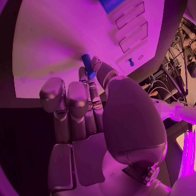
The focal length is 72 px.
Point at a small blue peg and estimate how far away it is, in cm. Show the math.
Pixel: (88, 66)
Endpoints: (84, 54), (92, 78)
Size in the image = √((92 − 84)² + (78 − 54)²) = 25 px
Physical size ≈ 4.3 cm
Depth = focal length × physical size / size in the image = 72 × 4.3 / 25 = 12.4 cm
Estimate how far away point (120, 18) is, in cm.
9.3
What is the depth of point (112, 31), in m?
0.120
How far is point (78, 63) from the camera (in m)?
0.149
